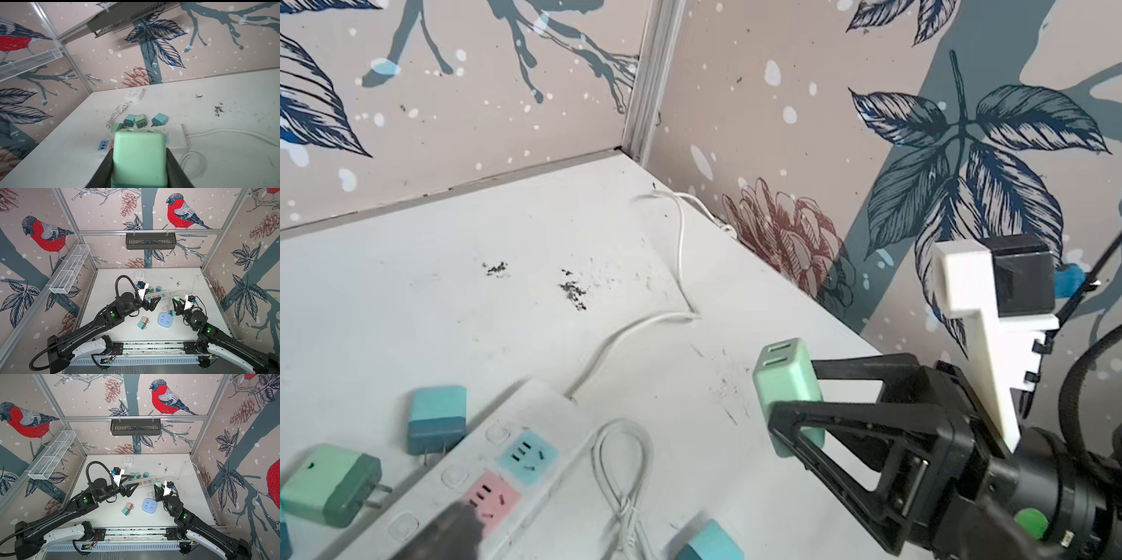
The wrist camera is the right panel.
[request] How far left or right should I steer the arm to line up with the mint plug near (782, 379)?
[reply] 3.5 cm to the right
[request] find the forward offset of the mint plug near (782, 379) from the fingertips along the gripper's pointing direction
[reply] 13.4 cm
